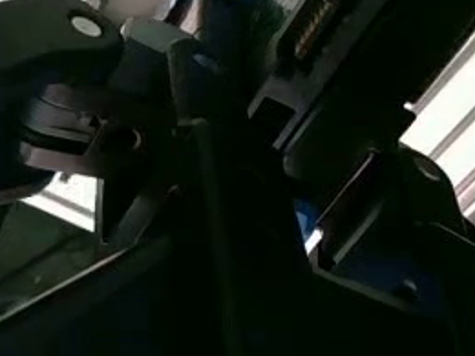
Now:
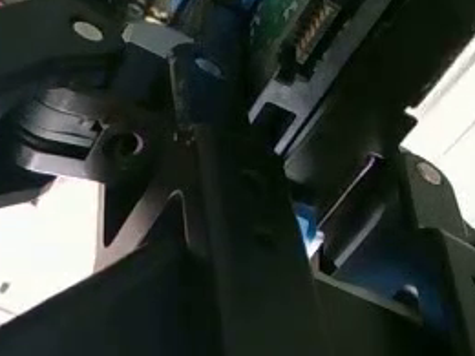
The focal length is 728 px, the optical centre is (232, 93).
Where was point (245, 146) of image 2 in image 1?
on the gripper
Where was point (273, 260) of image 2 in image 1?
on the gripper
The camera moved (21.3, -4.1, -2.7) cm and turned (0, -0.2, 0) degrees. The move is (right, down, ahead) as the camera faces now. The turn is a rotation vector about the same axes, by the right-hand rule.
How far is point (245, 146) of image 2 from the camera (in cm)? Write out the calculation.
In image 1: it moves with the camera, so can't triangulate
Depth ≈ 9.7 cm
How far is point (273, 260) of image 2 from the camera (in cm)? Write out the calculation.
In image 1: it moves with the camera, so can't triangulate
Depth ≈ 7.9 cm
